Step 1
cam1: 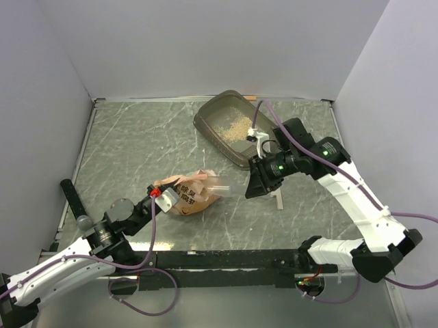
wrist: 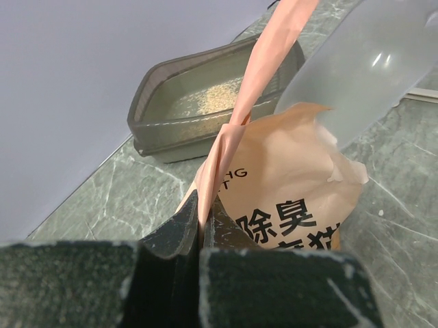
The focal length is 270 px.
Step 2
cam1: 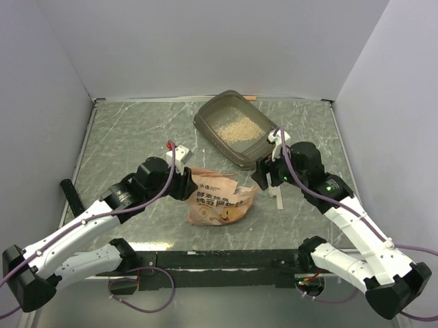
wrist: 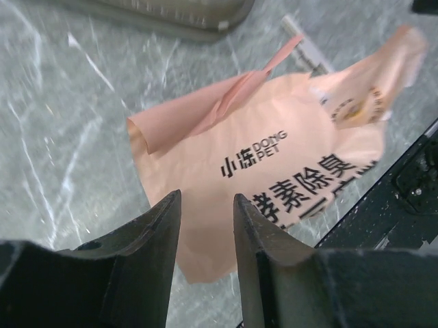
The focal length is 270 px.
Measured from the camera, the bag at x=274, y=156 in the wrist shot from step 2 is 7.8 in away.
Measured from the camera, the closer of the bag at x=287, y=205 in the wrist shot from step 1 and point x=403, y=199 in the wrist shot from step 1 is the bag at x=287, y=205 in the wrist shot from step 1.
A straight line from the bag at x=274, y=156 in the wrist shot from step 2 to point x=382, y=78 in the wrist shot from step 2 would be 4.4 in long.
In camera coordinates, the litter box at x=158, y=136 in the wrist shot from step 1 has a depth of 19.1 in.
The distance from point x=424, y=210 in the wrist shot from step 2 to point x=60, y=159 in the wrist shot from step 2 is 20.7 in.
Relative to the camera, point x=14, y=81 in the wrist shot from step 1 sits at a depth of 21.0 in.
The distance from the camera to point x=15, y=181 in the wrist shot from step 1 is 23.6 in.
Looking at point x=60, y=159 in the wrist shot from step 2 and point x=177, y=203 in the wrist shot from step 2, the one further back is point x=60, y=159 in the wrist shot from step 2.
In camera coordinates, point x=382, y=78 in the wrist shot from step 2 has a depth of 8.3 in.
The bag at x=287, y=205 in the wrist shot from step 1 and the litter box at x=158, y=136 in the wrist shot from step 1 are 13.9 in apart.
